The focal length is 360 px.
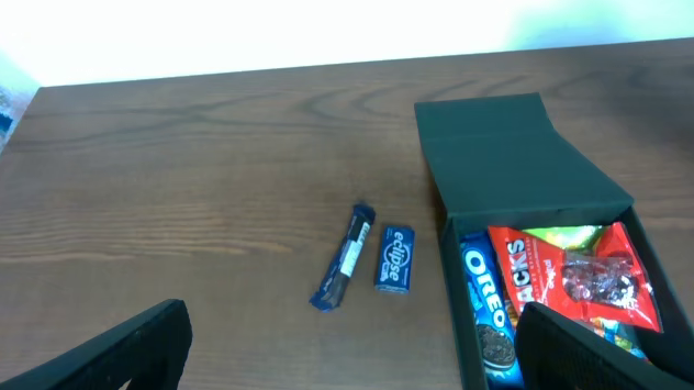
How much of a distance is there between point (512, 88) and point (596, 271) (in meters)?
0.33

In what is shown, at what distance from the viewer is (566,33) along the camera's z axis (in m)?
0.61

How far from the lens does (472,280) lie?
395 millimetres

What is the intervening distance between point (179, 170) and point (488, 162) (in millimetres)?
454

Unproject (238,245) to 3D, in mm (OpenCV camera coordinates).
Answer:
(-146, 68, 481)

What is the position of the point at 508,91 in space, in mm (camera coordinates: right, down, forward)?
(263, -168, 575)

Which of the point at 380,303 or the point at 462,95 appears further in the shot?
the point at 462,95

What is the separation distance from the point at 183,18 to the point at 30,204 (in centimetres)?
38.1

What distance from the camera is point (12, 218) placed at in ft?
1.76

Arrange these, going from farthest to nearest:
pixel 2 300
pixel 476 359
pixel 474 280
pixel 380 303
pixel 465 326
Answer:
pixel 2 300, pixel 380 303, pixel 474 280, pixel 465 326, pixel 476 359

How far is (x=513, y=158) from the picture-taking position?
1.553ft

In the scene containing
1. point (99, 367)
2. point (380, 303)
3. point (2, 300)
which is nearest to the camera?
point (99, 367)

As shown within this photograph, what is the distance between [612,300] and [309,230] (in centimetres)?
34.7

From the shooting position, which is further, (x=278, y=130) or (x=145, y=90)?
(x=145, y=90)

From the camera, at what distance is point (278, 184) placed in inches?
20.66

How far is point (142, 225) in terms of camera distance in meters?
0.51

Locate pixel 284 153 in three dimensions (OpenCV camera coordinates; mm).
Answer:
(-96, -64, 552)

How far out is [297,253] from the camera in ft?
1.54

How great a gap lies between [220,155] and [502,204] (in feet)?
1.36

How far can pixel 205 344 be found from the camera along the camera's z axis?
422 millimetres

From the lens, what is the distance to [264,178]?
1.743 feet

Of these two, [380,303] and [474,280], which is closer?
[474,280]

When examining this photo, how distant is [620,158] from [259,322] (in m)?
0.54
